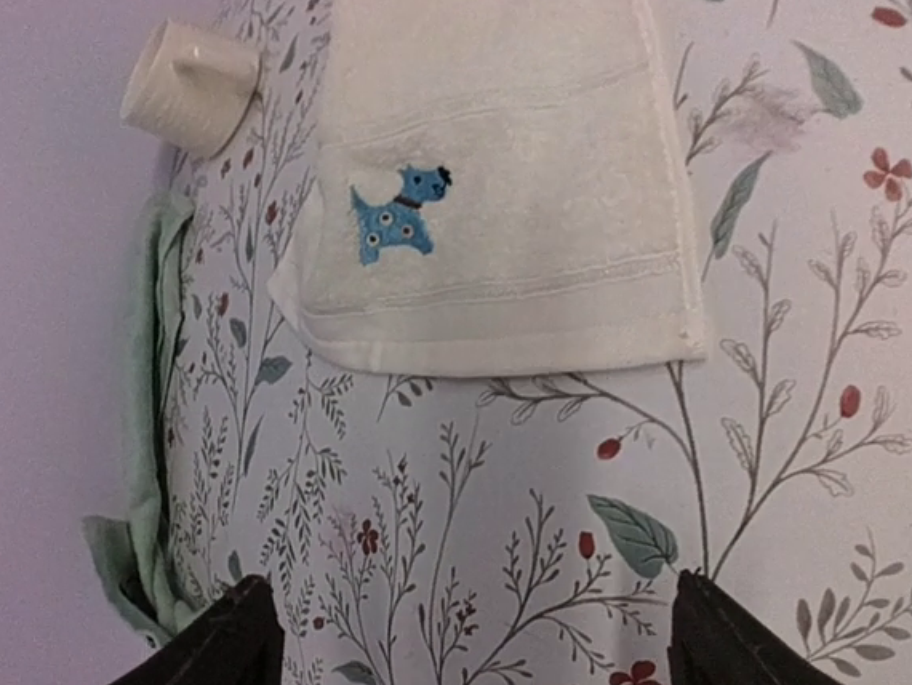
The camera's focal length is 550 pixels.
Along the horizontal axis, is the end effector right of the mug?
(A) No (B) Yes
(B)
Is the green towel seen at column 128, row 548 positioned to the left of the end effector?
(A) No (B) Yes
(B)
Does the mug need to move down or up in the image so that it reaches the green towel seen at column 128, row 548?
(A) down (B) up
(A)
